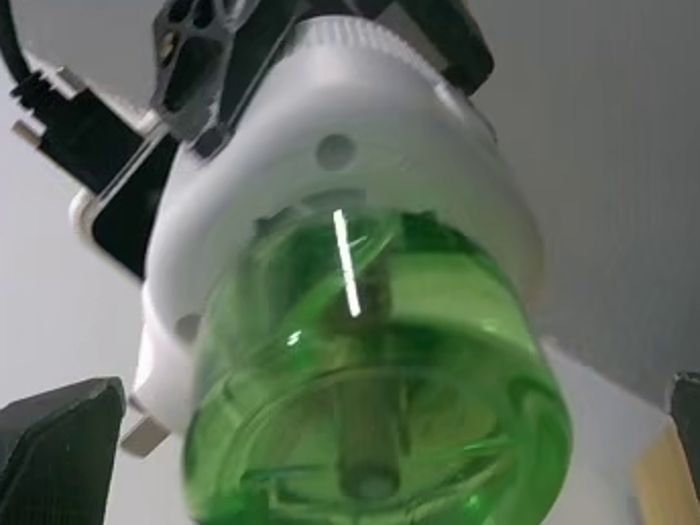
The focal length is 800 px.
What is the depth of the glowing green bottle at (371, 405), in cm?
9.6
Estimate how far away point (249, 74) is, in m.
0.129
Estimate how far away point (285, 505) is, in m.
0.096
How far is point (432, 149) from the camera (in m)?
0.111
